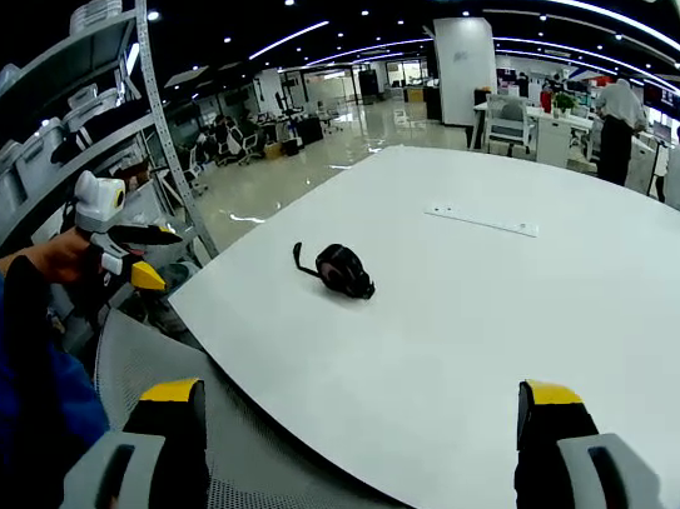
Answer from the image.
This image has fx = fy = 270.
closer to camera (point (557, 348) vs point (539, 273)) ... point (557, 348)
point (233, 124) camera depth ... 5.51 meters
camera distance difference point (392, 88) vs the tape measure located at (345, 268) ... 5.12 meters
